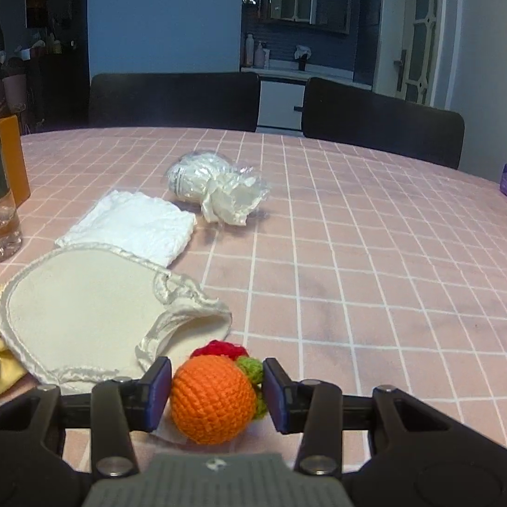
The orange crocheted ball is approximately 1.4 inches in width.
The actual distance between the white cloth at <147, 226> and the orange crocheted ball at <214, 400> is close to 8.5 inches.
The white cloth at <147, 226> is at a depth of 12.2 inches.
